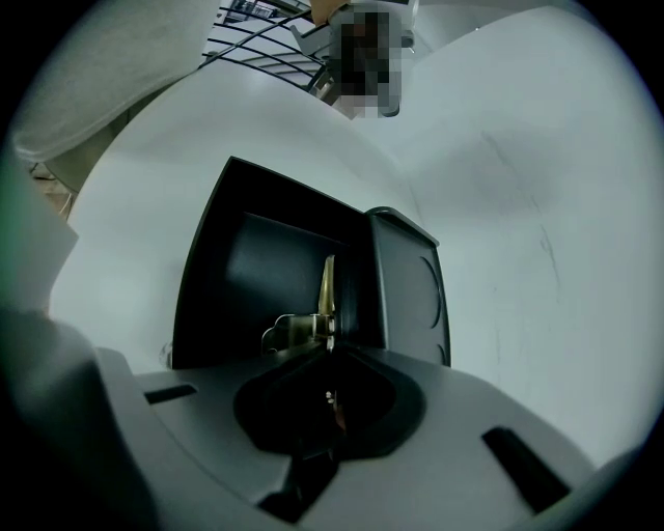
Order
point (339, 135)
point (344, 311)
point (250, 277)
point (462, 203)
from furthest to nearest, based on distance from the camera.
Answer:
point (462, 203), point (339, 135), point (344, 311), point (250, 277)

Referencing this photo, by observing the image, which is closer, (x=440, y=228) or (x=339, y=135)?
(x=339, y=135)

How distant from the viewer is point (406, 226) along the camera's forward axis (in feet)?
0.51

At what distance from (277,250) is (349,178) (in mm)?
201

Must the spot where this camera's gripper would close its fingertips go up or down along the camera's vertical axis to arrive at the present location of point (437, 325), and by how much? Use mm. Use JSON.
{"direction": "down", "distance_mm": 22}

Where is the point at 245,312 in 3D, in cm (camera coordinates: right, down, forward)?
(-7.0, 3.8, 11.1)

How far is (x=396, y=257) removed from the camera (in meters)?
0.14

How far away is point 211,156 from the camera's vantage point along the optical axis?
121 millimetres

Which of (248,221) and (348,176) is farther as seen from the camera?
(348,176)

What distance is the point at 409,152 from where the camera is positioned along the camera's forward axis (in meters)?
0.47

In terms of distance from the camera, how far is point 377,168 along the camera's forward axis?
0.35m

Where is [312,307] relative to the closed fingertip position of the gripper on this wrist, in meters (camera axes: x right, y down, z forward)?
(-0.014, -0.011, 0.042)

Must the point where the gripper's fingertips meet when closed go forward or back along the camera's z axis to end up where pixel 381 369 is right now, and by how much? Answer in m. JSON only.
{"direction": "back", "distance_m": 0.041}

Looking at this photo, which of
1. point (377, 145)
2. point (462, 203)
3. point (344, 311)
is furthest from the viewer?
point (377, 145)

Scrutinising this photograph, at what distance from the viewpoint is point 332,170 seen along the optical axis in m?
0.24

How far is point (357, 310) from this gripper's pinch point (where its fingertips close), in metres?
0.04

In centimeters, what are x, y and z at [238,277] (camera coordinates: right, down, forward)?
(-7.7, 1.0, 11.4)

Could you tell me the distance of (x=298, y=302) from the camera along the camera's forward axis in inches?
5.52

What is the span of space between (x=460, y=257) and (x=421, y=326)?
308 millimetres

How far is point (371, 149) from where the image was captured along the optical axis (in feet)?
1.22

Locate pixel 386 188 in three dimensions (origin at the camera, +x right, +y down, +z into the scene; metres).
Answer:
(0.126, -0.186, 0.347)

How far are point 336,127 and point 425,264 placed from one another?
1.180 feet

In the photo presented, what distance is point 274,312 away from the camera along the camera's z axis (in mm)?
124

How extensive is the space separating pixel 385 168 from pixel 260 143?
0.34m

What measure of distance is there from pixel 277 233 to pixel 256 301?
2.54 inches

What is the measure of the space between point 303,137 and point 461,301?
1.597 feet

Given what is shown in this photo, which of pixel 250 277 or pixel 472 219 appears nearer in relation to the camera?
pixel 250 277
